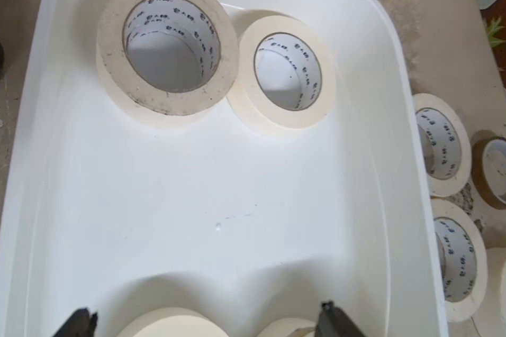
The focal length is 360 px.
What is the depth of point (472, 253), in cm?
39.7
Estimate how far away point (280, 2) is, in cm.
38.1
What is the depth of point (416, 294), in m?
0.31
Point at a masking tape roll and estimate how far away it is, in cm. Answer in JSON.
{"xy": [165, 32], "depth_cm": 36.1}
